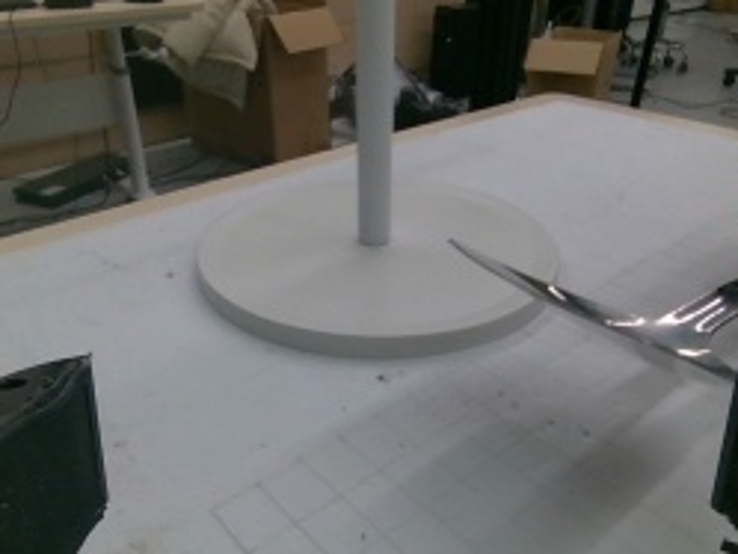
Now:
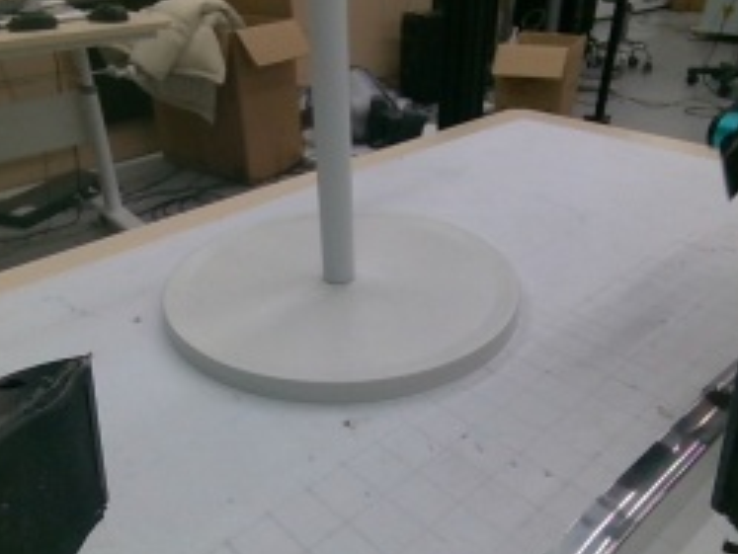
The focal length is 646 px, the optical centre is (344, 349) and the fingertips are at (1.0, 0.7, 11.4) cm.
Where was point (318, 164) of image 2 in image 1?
[357, 134]
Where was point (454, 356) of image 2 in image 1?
[491, 317]
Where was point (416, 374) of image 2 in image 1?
[452, 333]
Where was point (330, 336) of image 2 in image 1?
[364, 294]
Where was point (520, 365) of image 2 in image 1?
[558, 329]
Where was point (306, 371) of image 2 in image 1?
[341, 326]
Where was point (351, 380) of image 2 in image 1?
[385, 335]
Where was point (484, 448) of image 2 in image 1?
[521, 406]
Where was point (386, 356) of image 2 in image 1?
[422, 314]
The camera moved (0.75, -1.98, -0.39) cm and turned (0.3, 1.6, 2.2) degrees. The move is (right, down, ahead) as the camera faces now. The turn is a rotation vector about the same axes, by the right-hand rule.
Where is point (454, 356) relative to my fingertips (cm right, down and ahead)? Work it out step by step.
Same point in image 1: (491, 317)
Lens distortion: small
Corrected for the turn = (491, 317) rotated by (-0.3, -1.6, -2.2) degrees = (471, 315)
Shift in y = 315 - 356 = -41 px
Pixels from centre = 315 - 349 = -34 px
Depth = (focal length * move down - pixels from centre * move ahead) / shift = (646 * (-1.98) - (-34) * (-0.39)) / (-41) = (-1279.08 - 13.26) / (-41) = -1292.34 / (-41) = 31.5 cm
Right of the camera = (x - centre x) * depth / focal length = (454 - 344) * 31.5 / 646 = 5.4 cm
Down from the camera = (y - centre y) * depth / focal length = (356 - 349) * 31.5 / 646 = 0.3 cm
Offset = (right, down, depth) - fingertips = (5.4, 0.3, 31.5) - (1.0, 0.7, 11.4) = (4.4, -0.4, 20.1) cm
Between the fingers? no
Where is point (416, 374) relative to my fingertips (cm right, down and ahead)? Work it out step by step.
Same point in image 1: (452, 333)
Lens distortion: small
Corrected for the turn = (452, 333) rotated by (-0.3, -1.6, -2.2) degrees = (433, 333)
Shift in y = 333 - 374 = -41 px
Pixels from centre = 333 - 349 = -16 px
Depth = (focal length * move down - pixels from centre * move ahead) / shift = (646 * (-1.98) - (-16) * (-0.39)) / (-41) = (-1279.08 - 6.24) / (-41) = -1285.32 / (-41) = 31.3 cm
Right of the camera = (x - centre x) * depth / focal length = (416 - 344) * 31.3 / 646 = 3.5 cm
Down from the camera = (y - centre y) * depth / focal length = (374 - 349) * 31.3 / 646 = 1.2 cm
Offset = (right, down, depth) - fingertips = (3.5, 1.2, 31.3) - (1.0, 0.7, 11.4) = (2.5, 0.5, 19.9) cm
Between the fingers? no
